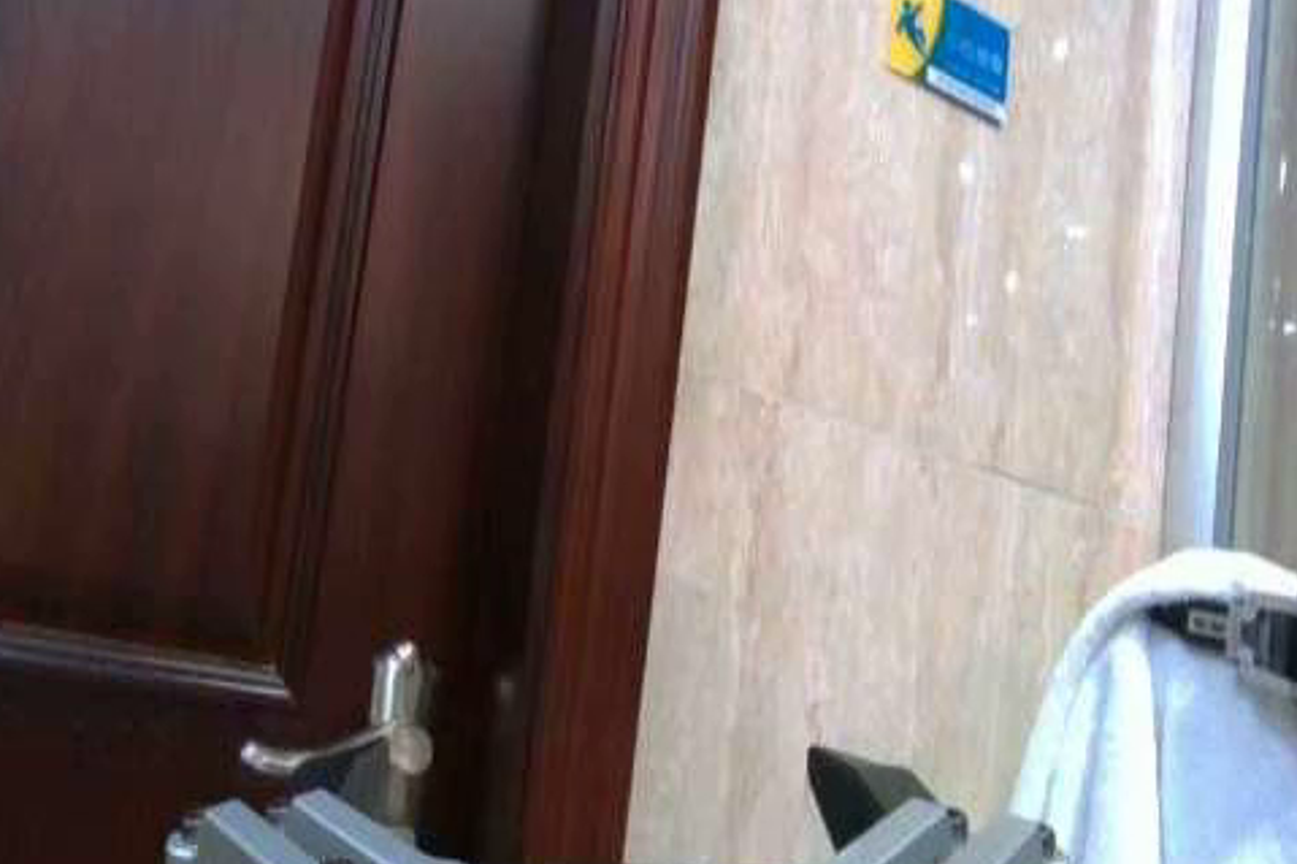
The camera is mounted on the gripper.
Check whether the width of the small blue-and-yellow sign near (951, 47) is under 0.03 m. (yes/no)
No.

